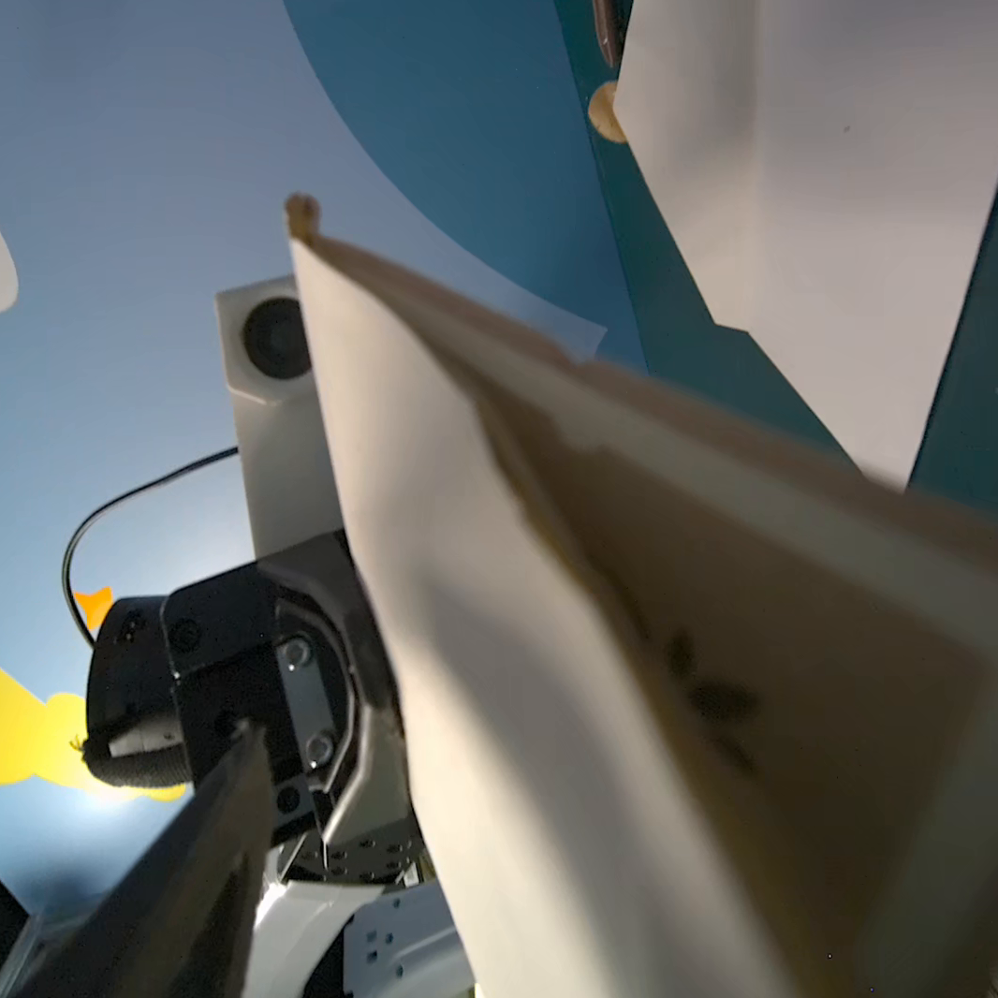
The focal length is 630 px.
(1) how far till the fingertips are even with the paper at (836, 27)
Use mm.
Solution: around 148 millimetres
(2) Side offset from my fingertips to the paper at (836, 27)? Use mm.
Solution: right: 105 millimetres
